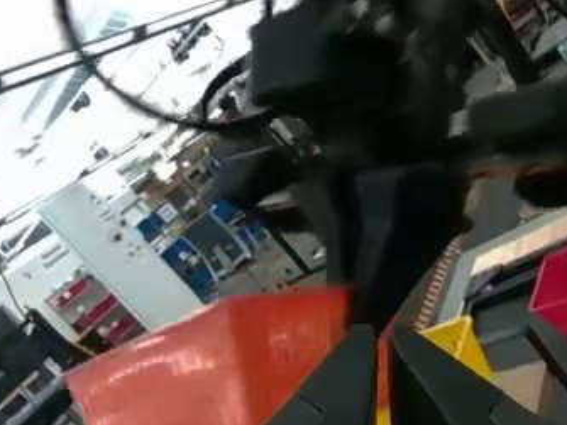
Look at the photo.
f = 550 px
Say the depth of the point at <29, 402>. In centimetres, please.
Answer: 306.2 centimetres from the camera.
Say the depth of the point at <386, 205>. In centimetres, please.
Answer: 22.8 centimetres from the camera.
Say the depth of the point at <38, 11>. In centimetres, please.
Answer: 390.9 centimetres from the camera.
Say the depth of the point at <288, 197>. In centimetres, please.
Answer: 29.2 centimetres from the camera.
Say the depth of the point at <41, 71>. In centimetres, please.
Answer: 321.2 centimetres from the camera.
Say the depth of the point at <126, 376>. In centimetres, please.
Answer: 24.0 centimetres from the camera.
